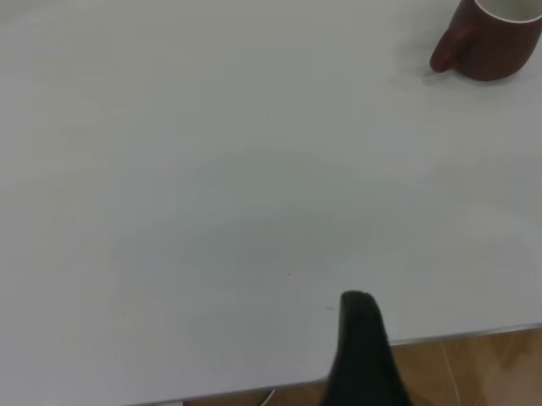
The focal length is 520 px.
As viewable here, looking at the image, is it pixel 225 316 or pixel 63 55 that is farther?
pixel 63 55

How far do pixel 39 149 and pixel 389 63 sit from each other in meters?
0.40

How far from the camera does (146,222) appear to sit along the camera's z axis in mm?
523

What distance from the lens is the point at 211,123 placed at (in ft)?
1.88

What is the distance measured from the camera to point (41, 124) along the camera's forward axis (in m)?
0.57

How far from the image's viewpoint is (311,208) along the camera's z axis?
0.53 meters

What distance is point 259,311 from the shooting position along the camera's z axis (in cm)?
48.2

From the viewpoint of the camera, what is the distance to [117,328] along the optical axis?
1.567 feet

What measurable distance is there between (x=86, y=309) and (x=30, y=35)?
35.7 cm

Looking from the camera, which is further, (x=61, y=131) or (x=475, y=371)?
(x=475, y=371)

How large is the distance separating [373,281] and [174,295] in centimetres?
18.9

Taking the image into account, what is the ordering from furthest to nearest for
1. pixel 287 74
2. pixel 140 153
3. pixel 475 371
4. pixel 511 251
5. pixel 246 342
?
pixel 475 371, pixel 287 74, pixel 140 153, pixel 511 251, pixel 246 342

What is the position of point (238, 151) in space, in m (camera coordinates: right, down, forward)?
(-0.041, -0.062, 0.557)

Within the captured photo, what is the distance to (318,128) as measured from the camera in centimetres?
56.8

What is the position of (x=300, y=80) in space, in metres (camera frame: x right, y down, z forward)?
(0.027, -0.148, 0.596)

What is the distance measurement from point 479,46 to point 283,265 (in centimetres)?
30.7

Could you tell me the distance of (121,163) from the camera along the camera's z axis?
552 mm

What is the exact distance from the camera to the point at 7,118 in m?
0.58

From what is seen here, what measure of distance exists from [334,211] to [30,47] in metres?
0.41

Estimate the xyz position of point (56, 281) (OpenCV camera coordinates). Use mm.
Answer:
(-210, 69, 497)

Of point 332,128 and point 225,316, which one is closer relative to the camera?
point 225,316

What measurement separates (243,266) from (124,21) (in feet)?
1.15

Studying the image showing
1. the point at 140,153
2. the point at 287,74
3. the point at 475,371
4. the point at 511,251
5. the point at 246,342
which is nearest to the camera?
the point at 246,342
